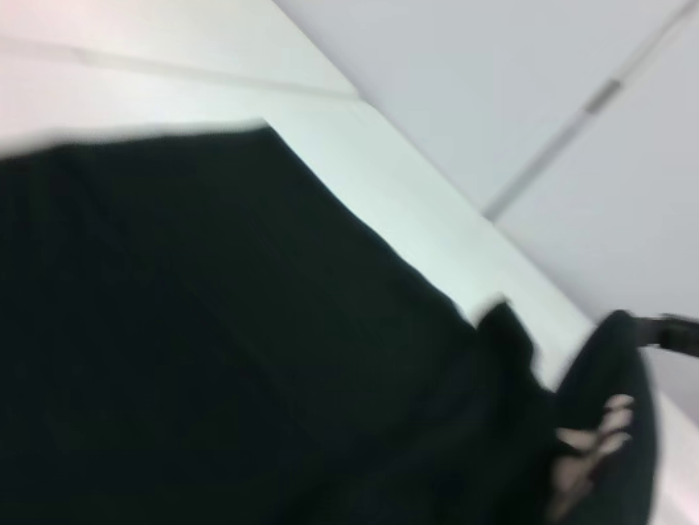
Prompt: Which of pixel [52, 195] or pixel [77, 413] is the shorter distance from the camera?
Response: Pixel [77, 413]

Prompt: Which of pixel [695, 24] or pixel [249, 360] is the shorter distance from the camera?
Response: Pixel [249, 360]

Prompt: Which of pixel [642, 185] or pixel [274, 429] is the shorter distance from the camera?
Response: Pixel [274, 429]

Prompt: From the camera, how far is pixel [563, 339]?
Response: About 74.3 centimeters

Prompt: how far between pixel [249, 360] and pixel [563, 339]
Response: About 43.1 centimeters

